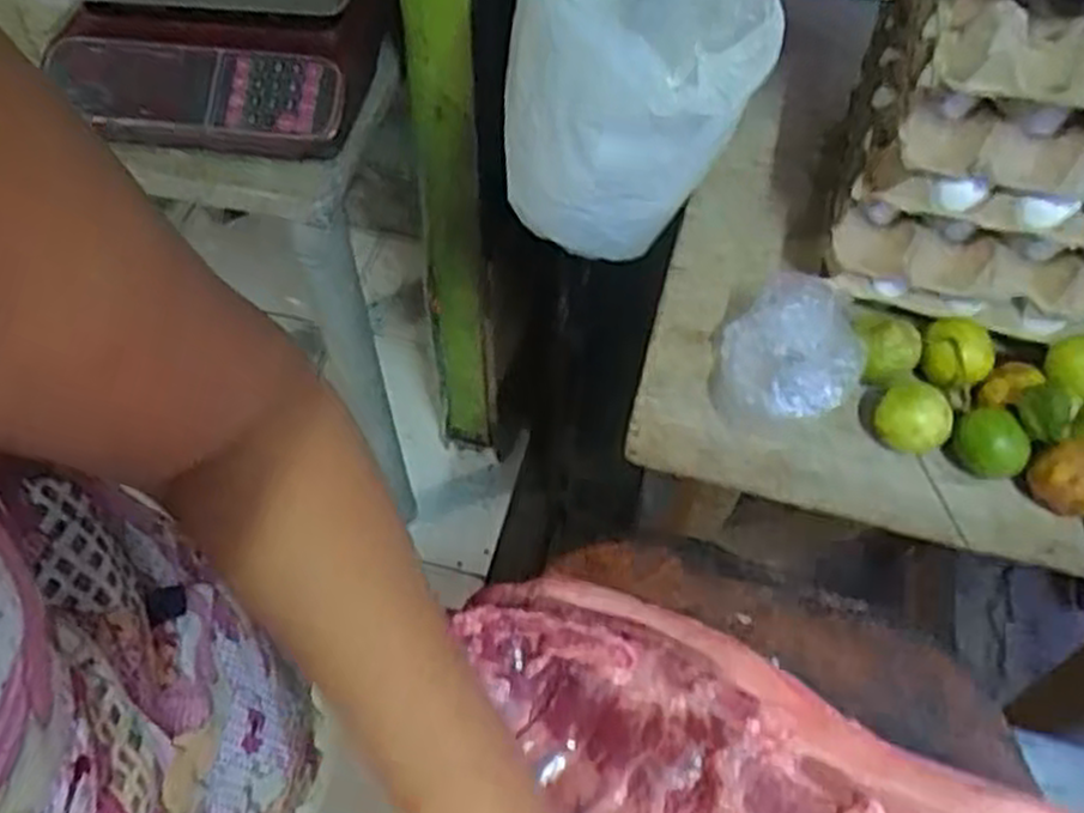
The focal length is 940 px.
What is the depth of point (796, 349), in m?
0.572
